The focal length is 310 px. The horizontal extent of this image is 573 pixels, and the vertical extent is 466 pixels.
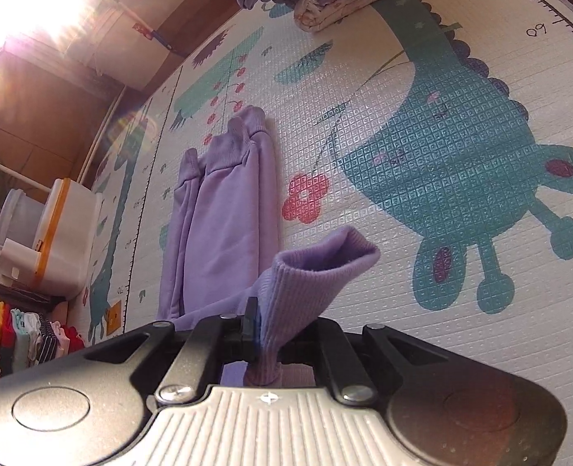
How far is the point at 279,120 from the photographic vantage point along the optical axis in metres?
0.383

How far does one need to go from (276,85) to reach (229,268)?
0.940ft

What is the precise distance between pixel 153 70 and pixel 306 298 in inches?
58.45

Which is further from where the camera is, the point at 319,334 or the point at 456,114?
the point at 456,114

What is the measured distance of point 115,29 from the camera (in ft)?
3.203

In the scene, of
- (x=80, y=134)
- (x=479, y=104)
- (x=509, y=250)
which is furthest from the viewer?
(x=80, y=134)

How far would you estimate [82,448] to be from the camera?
34mm

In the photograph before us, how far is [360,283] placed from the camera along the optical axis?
239 millimetres

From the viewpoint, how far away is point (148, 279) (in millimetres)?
480

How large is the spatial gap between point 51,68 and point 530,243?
2128 mm

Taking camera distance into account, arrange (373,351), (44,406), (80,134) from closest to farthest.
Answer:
(44,406) < (373,351) < (80,134)

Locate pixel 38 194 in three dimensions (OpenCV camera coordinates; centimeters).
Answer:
(-119.5, -18.9, 112.3)

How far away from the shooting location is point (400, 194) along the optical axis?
24.1 cm

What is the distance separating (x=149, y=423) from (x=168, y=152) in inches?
25.57

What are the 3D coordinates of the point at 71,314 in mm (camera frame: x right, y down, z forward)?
(-719, 276, 825)

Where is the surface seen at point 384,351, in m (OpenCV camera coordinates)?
(0.026, 0.031, 0.074)

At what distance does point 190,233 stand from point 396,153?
0.255 m

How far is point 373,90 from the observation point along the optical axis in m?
0.295

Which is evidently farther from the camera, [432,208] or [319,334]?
[432,208]

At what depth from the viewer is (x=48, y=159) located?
1292mm

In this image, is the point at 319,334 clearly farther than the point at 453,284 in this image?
No

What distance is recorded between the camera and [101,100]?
1.560m

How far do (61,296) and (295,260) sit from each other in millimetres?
1086
